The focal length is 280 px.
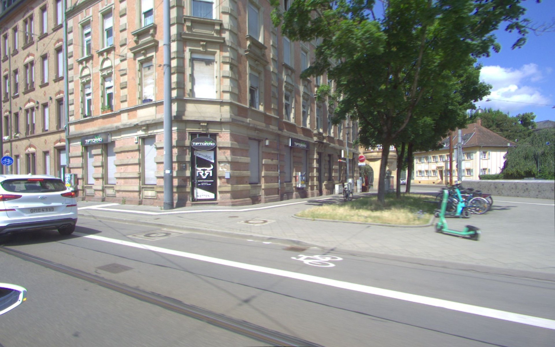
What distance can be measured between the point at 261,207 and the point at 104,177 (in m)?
9.91

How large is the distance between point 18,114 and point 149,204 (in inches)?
733

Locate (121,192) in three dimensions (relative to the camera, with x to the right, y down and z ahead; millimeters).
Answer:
(-8673, 723, 15708)

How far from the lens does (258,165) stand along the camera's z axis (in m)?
16.2

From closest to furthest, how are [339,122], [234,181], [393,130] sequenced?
1. [339,122]
2. [234,181]
3. [393,130]

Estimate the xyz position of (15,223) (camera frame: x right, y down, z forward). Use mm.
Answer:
(-5628, 911, 6092)

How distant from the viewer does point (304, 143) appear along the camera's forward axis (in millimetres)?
20515

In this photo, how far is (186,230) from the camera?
8.69 meters

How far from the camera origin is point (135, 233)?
8.24 metres

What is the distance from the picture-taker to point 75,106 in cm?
1833

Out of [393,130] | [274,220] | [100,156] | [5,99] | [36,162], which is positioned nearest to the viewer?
[274,220]

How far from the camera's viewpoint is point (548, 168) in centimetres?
4370

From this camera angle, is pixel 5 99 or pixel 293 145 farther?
pixel 5 99

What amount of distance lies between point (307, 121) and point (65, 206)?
56.7 ft

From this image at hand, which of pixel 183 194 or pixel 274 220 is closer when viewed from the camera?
pixel 274 220

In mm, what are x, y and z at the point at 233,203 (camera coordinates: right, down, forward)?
(-2163, 1150, 13730)

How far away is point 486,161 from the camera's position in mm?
55581

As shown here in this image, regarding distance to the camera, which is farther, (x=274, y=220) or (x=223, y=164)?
(x=223, y=164)

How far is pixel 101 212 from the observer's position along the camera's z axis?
12.2 m

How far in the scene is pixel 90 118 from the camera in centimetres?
1715

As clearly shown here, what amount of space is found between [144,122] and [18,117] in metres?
17.8

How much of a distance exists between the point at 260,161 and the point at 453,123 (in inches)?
566

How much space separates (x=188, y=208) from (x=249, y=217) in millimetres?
3418
